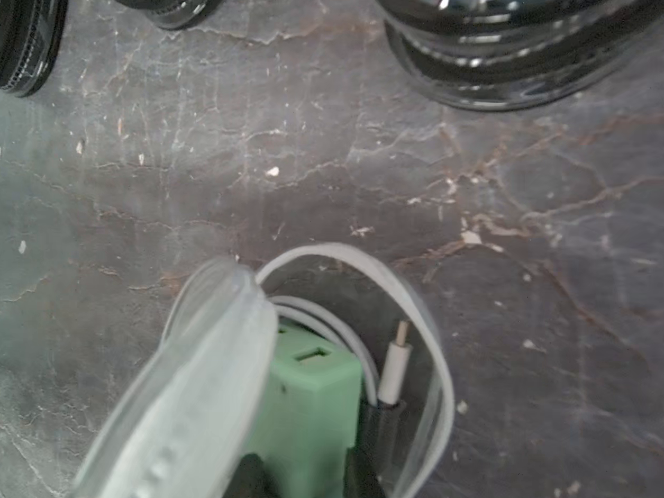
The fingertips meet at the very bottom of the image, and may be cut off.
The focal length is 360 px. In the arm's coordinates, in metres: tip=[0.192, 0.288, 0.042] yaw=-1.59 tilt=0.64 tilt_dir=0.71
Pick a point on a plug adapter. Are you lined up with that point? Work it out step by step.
Plug adapter: at (308, 406)
Where the gripper would land, going straight down: (301, 482)
Offset right in the image ≈ 0.005 m
Offset up in the image ≈ 0.021 m
Image right, in the arm's axes = (cos(yaw), sin(yaw)) = (cos(-1.59), sin(-1.59)) = (-0.019, -1.000)
Image up, in the arm's axes = (-sin(yaw), cos(yaw)) = (1.000, -0.019)
Move = offset right × image right + offset up × image up = 0.005 × (-0.019, -1.000) + 0.021 × (1.000, -0.019) = (0.021, -0.005) m
New position = tip + move = (0.192, 0.288) + (0.021, -0.005) = (0.213, 0.283) m
Length of the move = √(0.021² + (-0.005)²) = 0.022 m
Lined up (within 0.02 m)? 0.022 ≥ 0.02, so no
